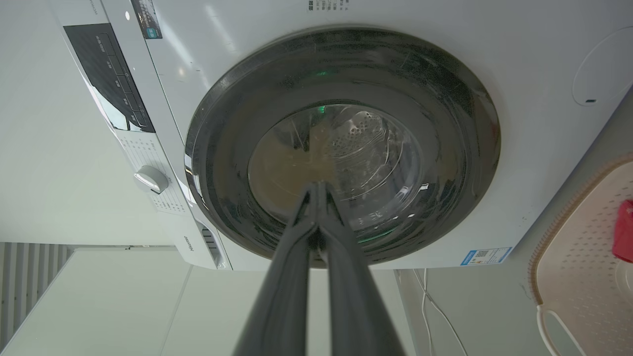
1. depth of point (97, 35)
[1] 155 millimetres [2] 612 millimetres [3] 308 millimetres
3
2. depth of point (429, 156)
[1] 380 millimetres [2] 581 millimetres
1
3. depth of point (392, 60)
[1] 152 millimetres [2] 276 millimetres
2
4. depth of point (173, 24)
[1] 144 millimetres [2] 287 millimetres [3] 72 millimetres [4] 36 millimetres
2
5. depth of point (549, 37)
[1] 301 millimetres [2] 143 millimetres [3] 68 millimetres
1
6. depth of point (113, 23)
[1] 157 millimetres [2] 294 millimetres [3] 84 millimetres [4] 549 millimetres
2
